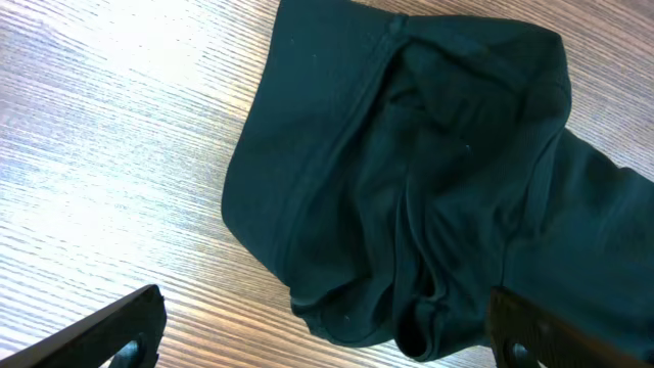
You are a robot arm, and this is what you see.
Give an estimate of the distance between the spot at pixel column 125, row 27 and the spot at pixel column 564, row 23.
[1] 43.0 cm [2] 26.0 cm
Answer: 2
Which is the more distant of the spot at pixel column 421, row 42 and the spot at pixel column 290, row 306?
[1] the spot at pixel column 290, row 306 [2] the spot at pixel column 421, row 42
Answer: 1
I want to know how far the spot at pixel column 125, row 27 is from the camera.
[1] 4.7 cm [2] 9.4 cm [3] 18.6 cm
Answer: 3
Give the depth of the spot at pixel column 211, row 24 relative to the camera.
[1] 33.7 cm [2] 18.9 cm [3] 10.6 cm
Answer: 2
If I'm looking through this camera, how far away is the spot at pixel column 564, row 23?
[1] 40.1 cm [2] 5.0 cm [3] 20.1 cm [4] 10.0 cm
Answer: 3
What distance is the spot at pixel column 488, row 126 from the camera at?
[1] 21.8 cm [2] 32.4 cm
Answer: 1
